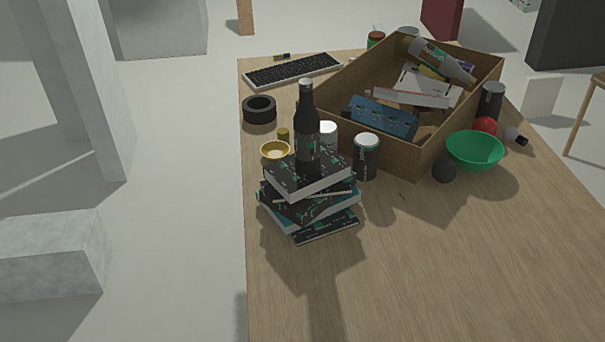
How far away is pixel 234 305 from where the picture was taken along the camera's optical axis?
186.2 centimetres

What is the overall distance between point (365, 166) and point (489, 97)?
0.469 metres

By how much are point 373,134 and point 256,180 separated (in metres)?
0.339

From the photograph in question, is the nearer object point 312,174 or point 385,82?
point 312,174

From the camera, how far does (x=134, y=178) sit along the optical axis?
2466mm

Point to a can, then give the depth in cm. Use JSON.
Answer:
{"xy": [490, 100], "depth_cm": 143.2}

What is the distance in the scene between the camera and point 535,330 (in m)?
0.948

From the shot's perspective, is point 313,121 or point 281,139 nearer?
point 313,121

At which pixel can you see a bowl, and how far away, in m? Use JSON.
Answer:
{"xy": [274, 149], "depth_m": 1.414}

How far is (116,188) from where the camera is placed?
240.6 cm

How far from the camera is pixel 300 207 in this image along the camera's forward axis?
3.670 feet

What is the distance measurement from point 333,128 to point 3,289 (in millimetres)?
1460

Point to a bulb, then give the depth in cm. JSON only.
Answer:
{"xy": [514, 136], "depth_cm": 139.2}

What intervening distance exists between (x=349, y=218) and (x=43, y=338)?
131.9 centimetres

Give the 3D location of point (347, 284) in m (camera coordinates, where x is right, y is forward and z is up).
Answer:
(0.097, 1.043, -0.244)

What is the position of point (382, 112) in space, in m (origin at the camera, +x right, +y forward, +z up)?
(0.232, 1.400, 0.170)

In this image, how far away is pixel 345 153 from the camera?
1.386 metres

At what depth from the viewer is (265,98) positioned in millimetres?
1563

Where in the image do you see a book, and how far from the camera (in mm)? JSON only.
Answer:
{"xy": [410, 97], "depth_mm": 1304}

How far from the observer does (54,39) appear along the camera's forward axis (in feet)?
6.384
